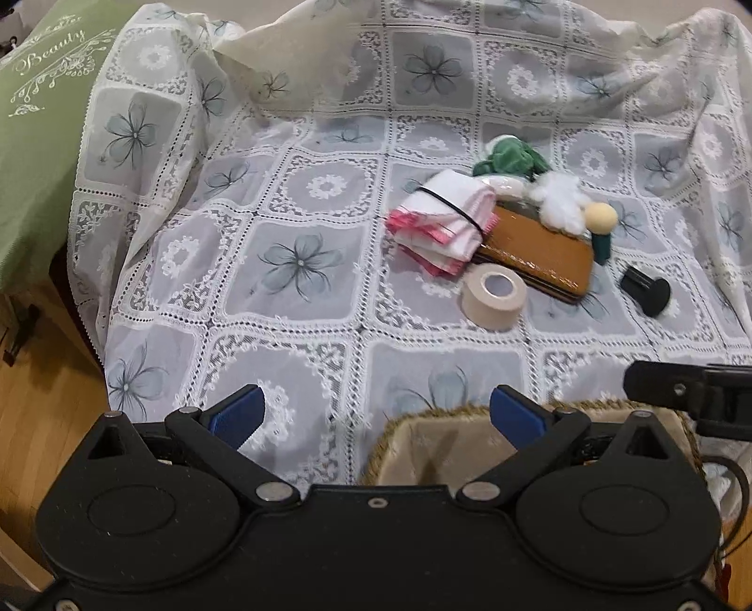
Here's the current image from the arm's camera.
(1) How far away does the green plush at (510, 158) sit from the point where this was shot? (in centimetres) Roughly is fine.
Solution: 34 centimetres
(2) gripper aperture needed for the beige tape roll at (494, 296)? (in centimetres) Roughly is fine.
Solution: 5 centimetres
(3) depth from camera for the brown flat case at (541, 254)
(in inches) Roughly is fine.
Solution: 11 inches
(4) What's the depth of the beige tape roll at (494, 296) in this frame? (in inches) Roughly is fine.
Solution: 9 inches
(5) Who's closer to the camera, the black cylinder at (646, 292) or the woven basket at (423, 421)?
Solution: the woven basket
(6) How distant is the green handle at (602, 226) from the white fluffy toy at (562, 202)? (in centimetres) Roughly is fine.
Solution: 5 centimetres
